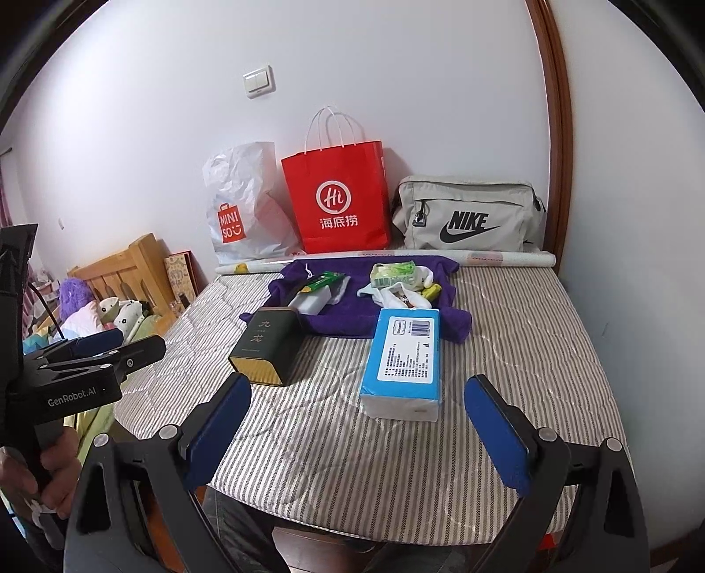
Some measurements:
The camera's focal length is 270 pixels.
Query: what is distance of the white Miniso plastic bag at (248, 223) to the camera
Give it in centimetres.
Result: 62.1 centimetres, roughly.
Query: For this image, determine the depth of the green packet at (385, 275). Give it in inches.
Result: The camera is 17.7 inches from the green packet at (385, 275).
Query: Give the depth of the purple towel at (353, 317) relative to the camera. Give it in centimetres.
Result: Looks like 43.7 centimetres.
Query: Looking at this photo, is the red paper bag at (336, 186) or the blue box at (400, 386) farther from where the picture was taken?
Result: The red paper bag is more distant.
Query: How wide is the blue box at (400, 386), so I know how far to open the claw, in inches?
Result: roughly 3.4 inches
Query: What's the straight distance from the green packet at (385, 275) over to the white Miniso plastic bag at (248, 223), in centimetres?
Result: About 39.4 centimetres.
